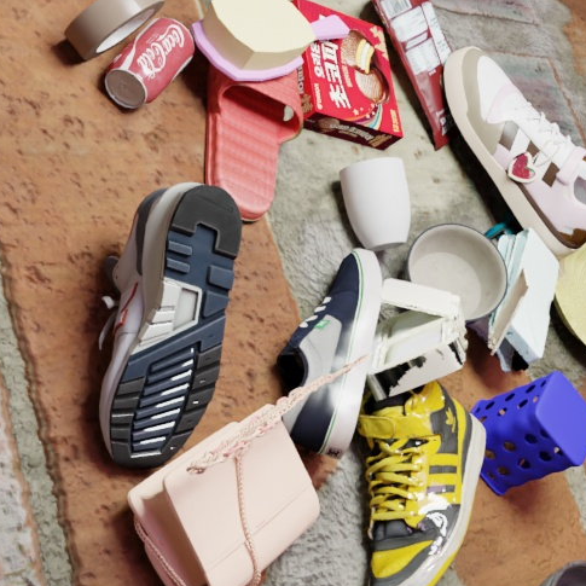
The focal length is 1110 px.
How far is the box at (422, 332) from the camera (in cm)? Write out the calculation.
Edges: (394, 278), (394, 396)
True size parallel to the image plane ≈ 11.5 cm
Size in the image = 396 - 278 = 118 px
Distance from the camera = focal length × true size / size in the image = 1110 × 11.5 / 118 = 108.2 cm
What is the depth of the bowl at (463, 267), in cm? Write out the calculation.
Edges: (416, 238), (503, 298)
True size parallel to the image plane ≈ 11.7 cm
Size in the image = √((503 - 416)² + (298 - 238)²) = 106 px
Distance from the camera = focal length × true size / size in the image = 1110 × 11.7 / 106 = 122.5 cm
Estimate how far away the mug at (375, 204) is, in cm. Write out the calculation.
Edges: (380, 156), (380, 252)
True size parallel to the image plane ≈ 10.5 cm
Size in the image = 252 - 156 = 96 px
Distance from the camera = focal length × true size / size in the image = 1110 × 10.5 / 96 = 121.4 cm
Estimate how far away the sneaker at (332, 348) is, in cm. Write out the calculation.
Edges: (355, 248), (312, 452)
True size parallel to the image plane ≈ 20.0 cm
Size in the image = √((355 - 312)² + (452 - 248)²) = 208 px
Distance from the camera = focal length × true size / size in the image = 1110 × 20.0 / 208 = 106.7 cm
